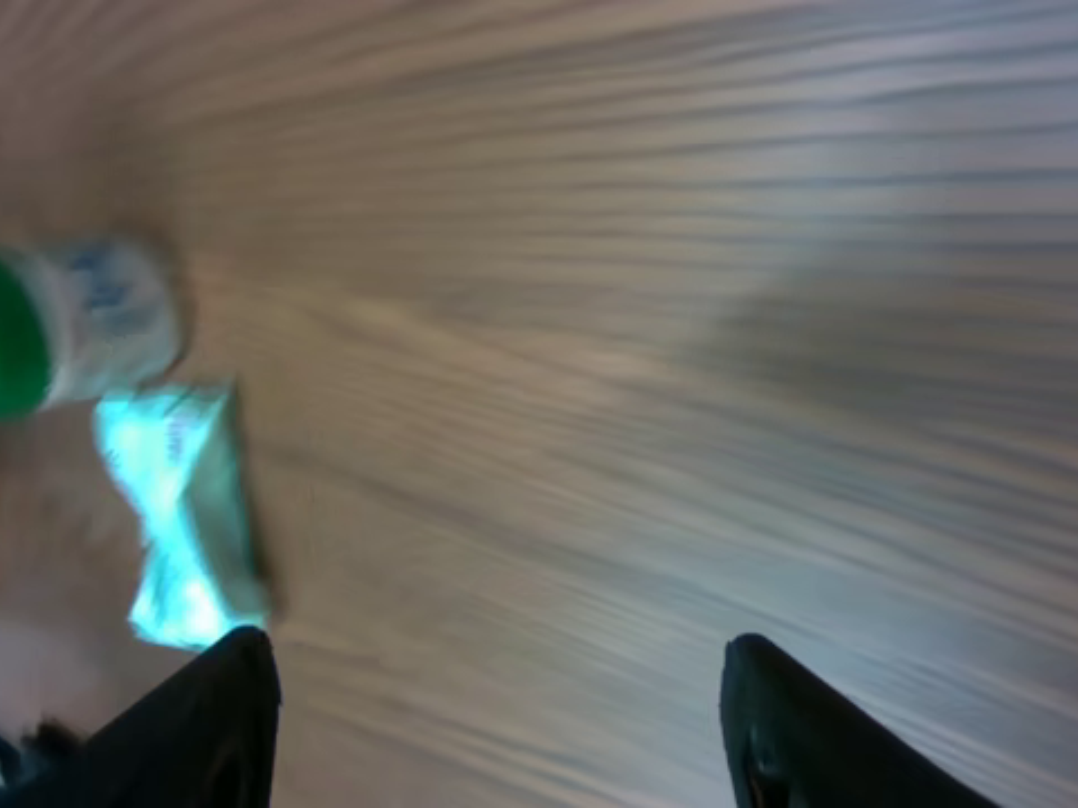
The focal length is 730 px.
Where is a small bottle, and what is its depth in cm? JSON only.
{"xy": [32, 328], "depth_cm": 26.7}
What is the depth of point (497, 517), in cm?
26.8
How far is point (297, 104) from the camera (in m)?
0.264
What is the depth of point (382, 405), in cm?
28.2
